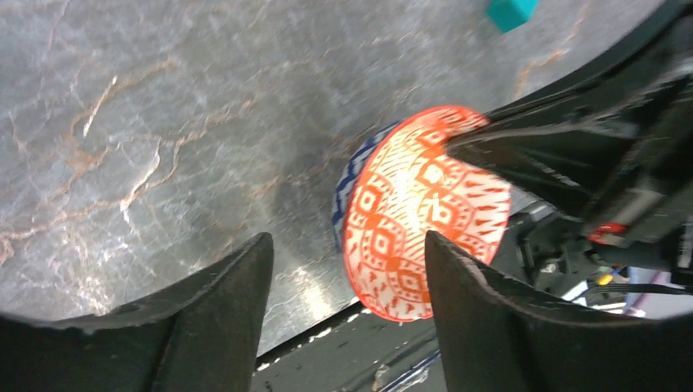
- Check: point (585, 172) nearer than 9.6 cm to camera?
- no
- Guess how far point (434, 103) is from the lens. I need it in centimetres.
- Its depth is about 26.4 cm.
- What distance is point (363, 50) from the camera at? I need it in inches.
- The depth is 9.4 in.
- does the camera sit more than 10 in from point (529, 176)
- no
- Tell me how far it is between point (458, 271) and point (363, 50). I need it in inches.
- About 7.2 in.
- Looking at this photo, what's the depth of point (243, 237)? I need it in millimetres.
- About 204 mm from the camera.
